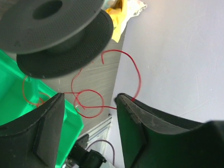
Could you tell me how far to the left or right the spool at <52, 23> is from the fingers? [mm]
55 left

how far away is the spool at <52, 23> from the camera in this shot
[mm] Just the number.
243

